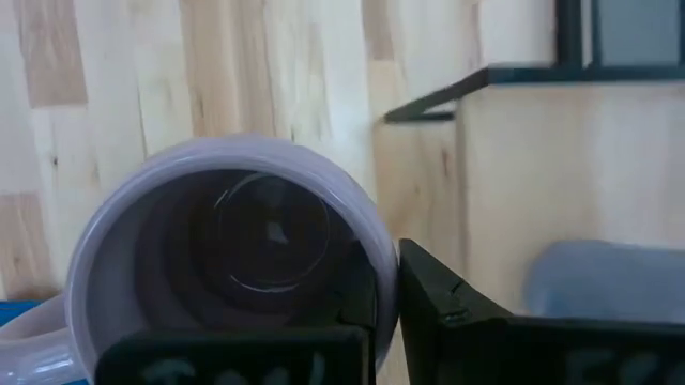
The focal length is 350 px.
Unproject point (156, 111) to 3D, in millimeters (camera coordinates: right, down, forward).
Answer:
(-176, -78, 324)

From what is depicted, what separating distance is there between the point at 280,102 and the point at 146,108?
12.5 cm

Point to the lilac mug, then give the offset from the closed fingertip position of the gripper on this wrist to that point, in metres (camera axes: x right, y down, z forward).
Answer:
[230,251], offset (-0.056, 0.004, 0.029)

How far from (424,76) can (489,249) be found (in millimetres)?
213

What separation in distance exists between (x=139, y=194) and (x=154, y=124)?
281 millimetres

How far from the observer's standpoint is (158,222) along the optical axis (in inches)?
4.50

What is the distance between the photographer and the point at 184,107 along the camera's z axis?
32.9cm

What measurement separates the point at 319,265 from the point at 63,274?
0.308 meters

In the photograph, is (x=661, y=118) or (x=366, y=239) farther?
(x=661, y=118)

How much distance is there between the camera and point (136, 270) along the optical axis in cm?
10.8

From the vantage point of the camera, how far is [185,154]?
82 millimetres

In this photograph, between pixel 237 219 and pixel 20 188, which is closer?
pixel 237 219

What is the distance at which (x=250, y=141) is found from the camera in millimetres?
85

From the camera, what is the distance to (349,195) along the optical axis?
0.281ft

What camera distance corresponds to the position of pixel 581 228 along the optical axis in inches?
9.63

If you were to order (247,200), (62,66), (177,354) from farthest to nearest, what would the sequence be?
(62,66) > (247,200) > (177,354)

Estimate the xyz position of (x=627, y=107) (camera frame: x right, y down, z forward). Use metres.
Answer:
(0.199, -0.062, 0.242)

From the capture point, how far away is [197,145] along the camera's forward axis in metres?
0.085
